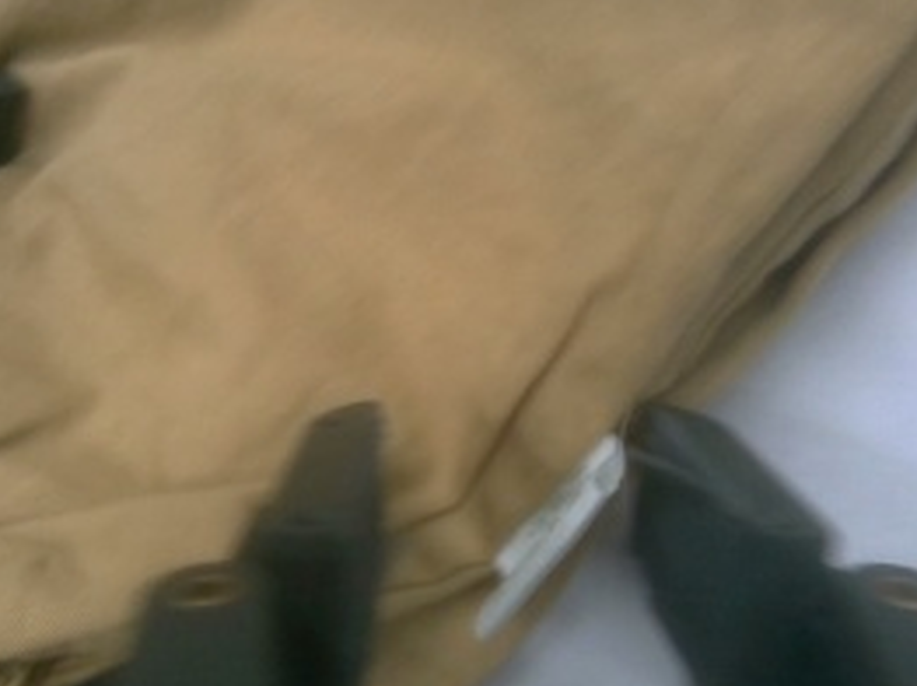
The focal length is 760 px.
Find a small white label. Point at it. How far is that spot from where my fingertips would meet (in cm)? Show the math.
Where the fingertips would meet: at (500, 454), depth ≈ 11.2 cm
Small white label: at (558, 526), depth ≈ 8.9 cm
Forward = object depth − fingertip depth = 8.9 − 11.2 = -2.3 cm
Right of the fingertips ≈ 0.5 cm
Down from the fingertips ≈ 0.7 cm
Distance = √(forward² + right² + down²) = √((-2.3)² + 0.5² + 0.7²) = 2.5 cm
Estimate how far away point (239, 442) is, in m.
0.102
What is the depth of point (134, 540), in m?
0.097
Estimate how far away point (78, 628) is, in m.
0.094
